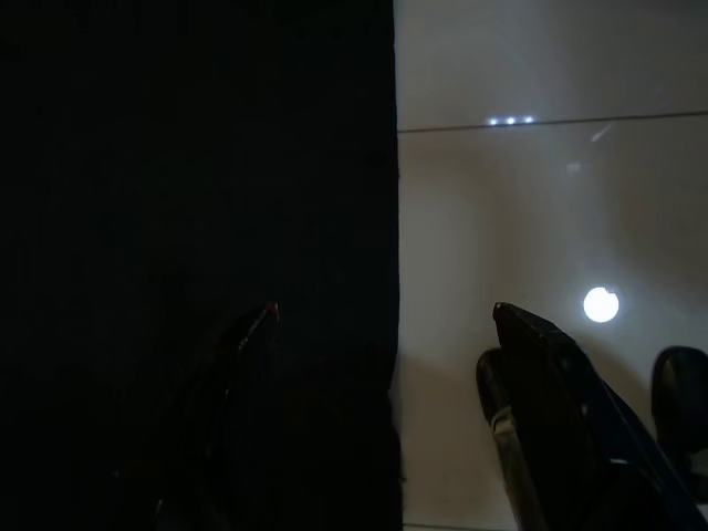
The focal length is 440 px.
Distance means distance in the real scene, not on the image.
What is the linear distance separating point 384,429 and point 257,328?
515 mm

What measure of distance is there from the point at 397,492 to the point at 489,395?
174 mm

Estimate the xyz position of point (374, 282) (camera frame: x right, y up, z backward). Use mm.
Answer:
(22, -20, -595)

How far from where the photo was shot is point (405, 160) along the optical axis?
624mm

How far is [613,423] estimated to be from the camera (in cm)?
7.0

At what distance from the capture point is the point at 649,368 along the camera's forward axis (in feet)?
1.878

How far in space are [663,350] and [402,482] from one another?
0.379m

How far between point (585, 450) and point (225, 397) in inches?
2.41

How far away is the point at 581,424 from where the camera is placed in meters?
0.072

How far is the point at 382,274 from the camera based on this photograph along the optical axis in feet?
1.953

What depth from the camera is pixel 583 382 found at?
3.01 inches

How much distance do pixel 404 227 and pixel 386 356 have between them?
0.176 metres

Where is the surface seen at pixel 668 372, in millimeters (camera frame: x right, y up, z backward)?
(393, -132, -560)

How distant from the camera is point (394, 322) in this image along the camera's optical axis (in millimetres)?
595

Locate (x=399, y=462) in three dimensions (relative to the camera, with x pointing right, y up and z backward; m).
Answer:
(0.054, -0.252, -0.573)

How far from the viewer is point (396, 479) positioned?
1.868ft

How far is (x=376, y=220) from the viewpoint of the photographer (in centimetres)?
60.4
